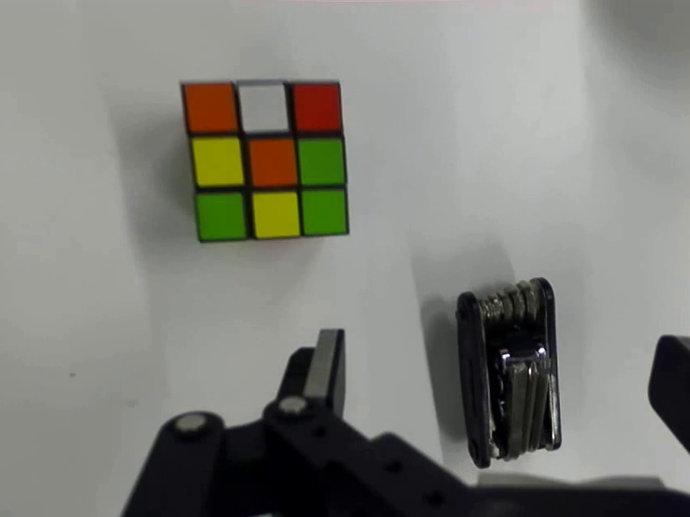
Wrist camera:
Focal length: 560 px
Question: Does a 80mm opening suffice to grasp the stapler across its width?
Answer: Yes.

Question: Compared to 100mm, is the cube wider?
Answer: No.

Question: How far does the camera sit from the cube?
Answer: 193mm.

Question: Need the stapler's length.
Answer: 83mm.

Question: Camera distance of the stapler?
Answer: 248mm.

